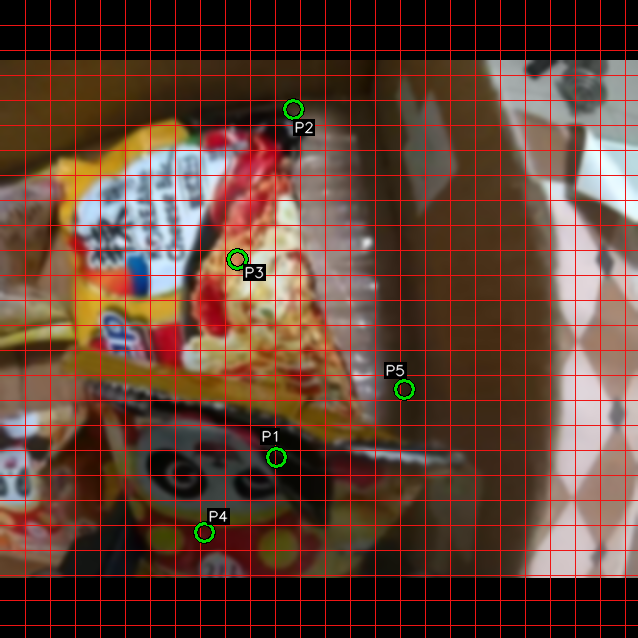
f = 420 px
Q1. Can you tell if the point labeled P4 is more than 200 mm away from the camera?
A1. nope

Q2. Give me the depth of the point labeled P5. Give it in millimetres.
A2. Looks like 174 mm.

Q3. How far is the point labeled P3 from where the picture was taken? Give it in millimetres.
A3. The point labeled P3 sits about 142 mm away.

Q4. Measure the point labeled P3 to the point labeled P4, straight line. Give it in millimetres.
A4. Estimated: 92 mm.

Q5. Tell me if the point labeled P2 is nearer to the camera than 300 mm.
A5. yep

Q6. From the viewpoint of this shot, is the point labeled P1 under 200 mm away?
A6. yep

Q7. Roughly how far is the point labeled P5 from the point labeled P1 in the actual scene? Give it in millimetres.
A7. The distance is about 111 mm.

